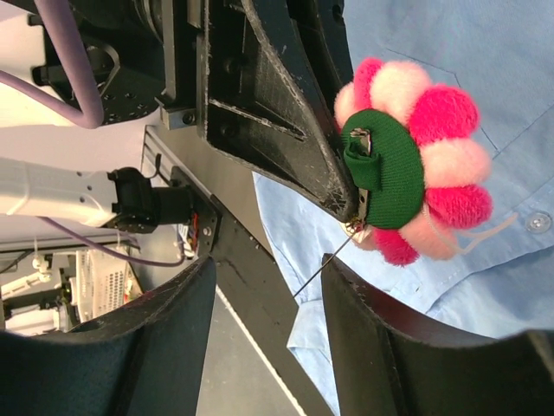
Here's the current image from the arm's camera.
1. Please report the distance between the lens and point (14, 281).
Point (14, 281) sits about 49 inches away.
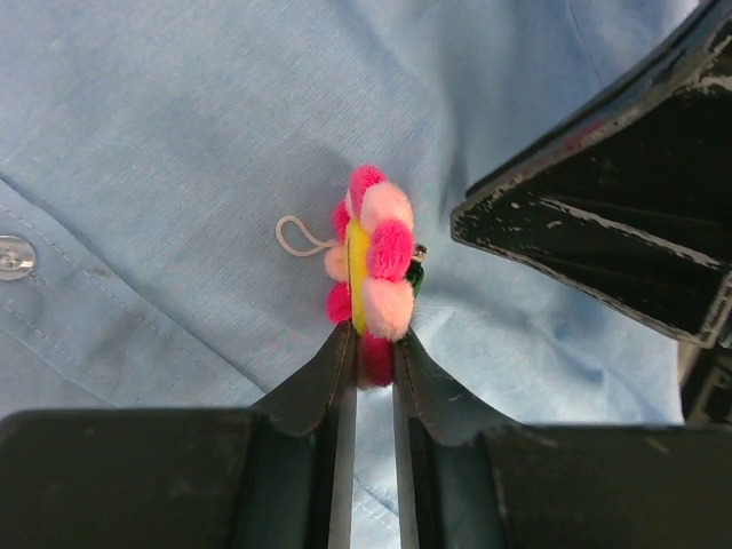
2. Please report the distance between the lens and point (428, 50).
Point (428, 50) sits about 6 inches away.
